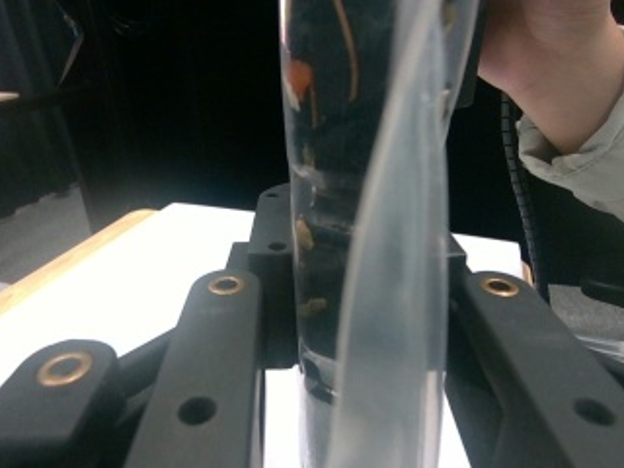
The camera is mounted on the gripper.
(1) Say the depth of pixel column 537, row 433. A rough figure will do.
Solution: 5 cm
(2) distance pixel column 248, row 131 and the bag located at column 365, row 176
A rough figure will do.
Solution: 125 cm
